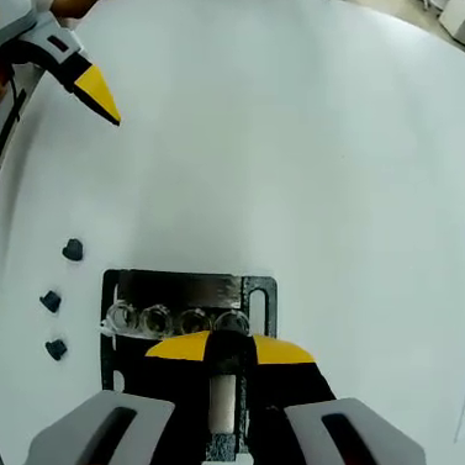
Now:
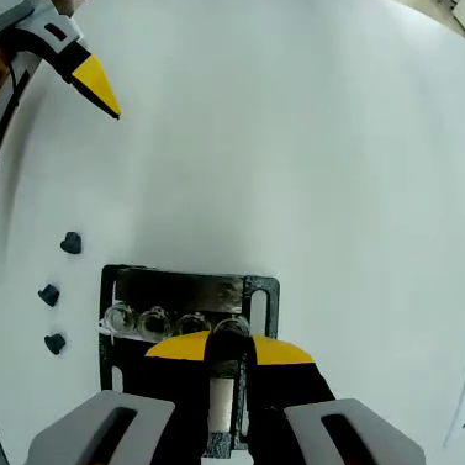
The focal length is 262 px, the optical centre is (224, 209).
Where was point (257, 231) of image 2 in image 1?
[253, 233]
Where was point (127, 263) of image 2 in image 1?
[128, 267]
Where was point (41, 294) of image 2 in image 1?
[43, 300]
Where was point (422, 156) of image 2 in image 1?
[410, 157]
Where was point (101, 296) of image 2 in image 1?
[103, 301]
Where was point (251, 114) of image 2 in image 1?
[244, 123]
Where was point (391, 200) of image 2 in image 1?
[382, 200]
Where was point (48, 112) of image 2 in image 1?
[49, 124]
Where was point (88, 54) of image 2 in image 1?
[89, 65]
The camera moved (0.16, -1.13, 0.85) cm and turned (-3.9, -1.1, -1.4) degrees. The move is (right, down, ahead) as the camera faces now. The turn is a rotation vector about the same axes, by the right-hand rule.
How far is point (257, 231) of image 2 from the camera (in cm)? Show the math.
Match in image 1: (253, 233)
Lens distortion: small
Corrected for the turn = (253, 233) rotated by (3.9, 1.1, 1.4) degrees = (258, 216)
Shift in y = 216 − 231 = -15 px
Pixels from centre = 216 − 209 = 7 px
Depth = (focal length × move down − pixels from centre × move ahead) / shift = (262 × (-1.13) − 7 × 0.85) / (-15) = (-296.06 − 5.95) / (-15) = -302.01 / (-15) = 20.1 cm
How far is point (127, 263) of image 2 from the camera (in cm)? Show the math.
Match in image 1: (128, 267)
Lens distortion: too large to triangulate
Depth ≈ 19.6 cm
